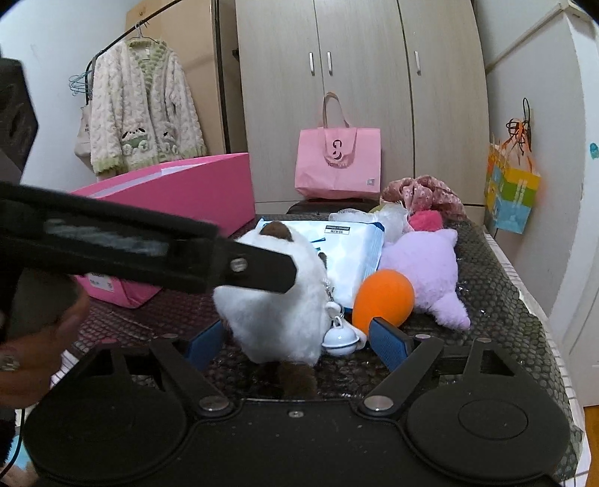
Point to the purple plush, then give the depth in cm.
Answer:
[427, 266], 19.8 cm

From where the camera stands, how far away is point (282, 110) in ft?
3.435

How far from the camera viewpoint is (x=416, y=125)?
94.8 centimetres

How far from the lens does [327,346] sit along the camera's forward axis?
0.150 meters

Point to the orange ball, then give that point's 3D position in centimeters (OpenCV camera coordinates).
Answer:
[382,296], at (5.6, 2.4, 17.3)

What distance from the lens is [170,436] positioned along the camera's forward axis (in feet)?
0.143

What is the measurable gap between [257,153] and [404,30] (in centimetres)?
84.7

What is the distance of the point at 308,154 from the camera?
1.009m

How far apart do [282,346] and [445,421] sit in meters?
0.109

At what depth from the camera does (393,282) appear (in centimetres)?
17.7

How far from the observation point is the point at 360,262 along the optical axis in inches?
8.52

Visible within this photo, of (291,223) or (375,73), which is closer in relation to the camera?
(291,223)

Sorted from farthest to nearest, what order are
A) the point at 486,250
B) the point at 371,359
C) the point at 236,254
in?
1. the point at 486,250
2. the point at 371,359
3. the point at 236,254

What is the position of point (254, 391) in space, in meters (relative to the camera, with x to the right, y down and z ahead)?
(-0.024, 0.078, 0.151)

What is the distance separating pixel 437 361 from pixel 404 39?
122.6 centimetres

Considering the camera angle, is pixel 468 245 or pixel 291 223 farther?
pixel 468 245

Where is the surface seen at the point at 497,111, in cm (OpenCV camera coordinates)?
(82.2, -60.1, 79.1)

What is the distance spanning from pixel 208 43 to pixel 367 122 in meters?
0.907

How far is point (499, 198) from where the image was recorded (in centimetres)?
65.0
